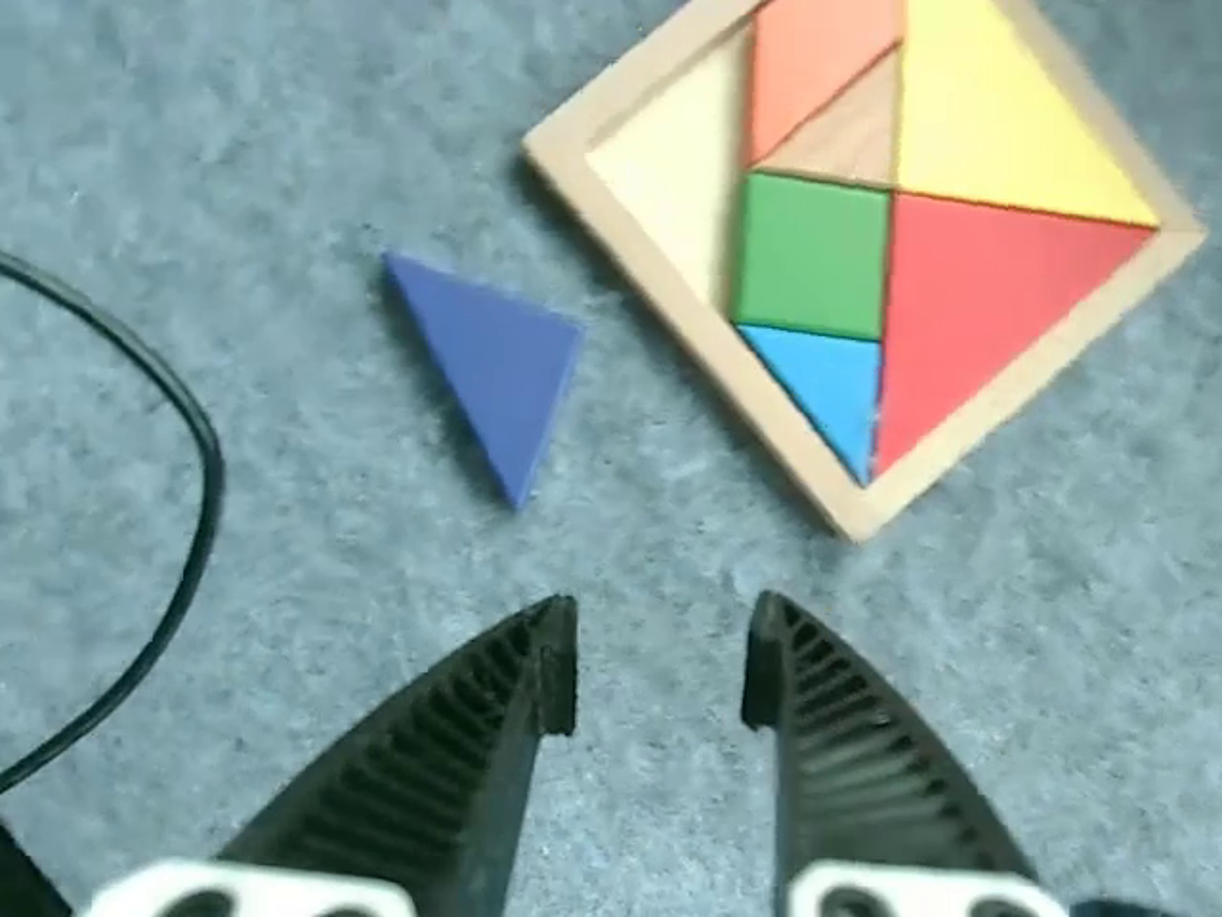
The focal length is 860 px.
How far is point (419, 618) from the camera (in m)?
0.200
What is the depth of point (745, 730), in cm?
20.9
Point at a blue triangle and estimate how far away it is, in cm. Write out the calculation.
Location: (503, 352)
Opposite edges: (449, 383), (567, 321)
Apparent size = sqrt((567 - 449)**2 + (383 - 321)**2) = 133 px
True size ~ 3.0 cm
Distance from the camera = focal length * true size / apparent size = 860 * 3.0 / 133 = 19.4 cm
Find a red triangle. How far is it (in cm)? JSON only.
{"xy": [986, 277], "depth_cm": 20.4}
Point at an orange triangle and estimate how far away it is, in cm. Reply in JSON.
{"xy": [842, 144], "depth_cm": 20.0}
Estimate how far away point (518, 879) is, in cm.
20.4
